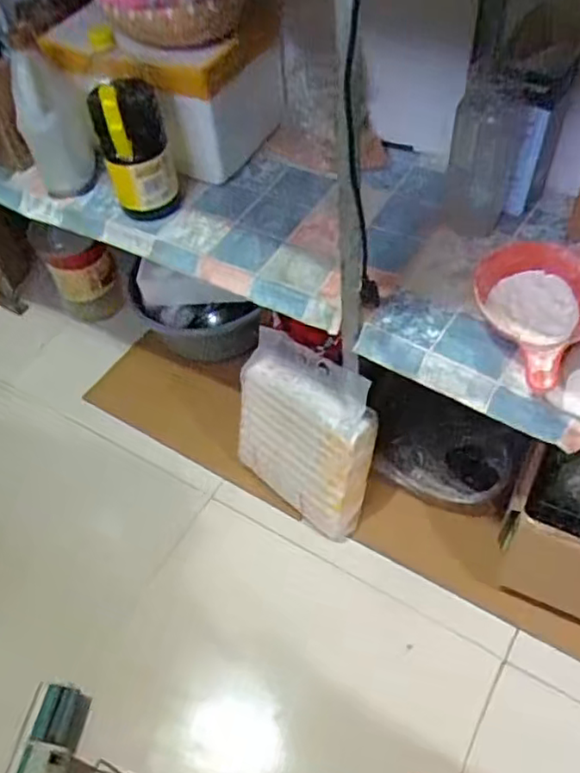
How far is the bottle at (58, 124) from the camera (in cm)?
105.1
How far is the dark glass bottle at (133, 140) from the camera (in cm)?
98.6
